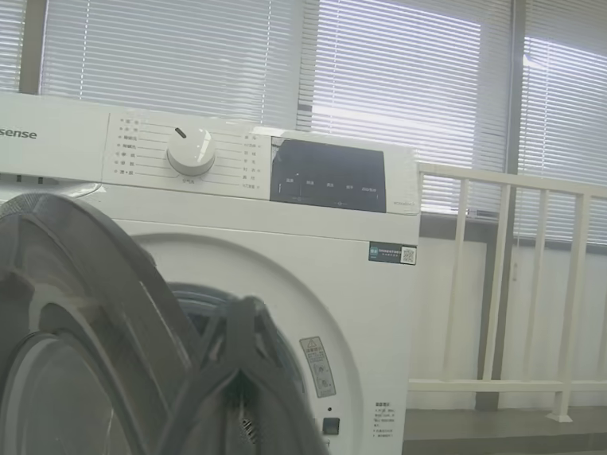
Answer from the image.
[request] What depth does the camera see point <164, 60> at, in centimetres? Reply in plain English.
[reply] From the viewpoint of this photo, point <164, 60> is 144.6 cm away.
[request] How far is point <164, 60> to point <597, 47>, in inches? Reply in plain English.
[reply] Between point <164, 60> and point <597, 47>, the distance is 73.1 in.
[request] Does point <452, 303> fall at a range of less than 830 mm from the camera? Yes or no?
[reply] No
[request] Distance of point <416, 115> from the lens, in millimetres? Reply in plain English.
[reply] The distance from the camera to point <416, 115> is 1690 mm.
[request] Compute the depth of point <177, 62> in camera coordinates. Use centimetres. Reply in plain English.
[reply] Looking through the camera, point <177, 62> is about 145.8 cm away.
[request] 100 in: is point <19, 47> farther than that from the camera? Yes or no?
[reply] No
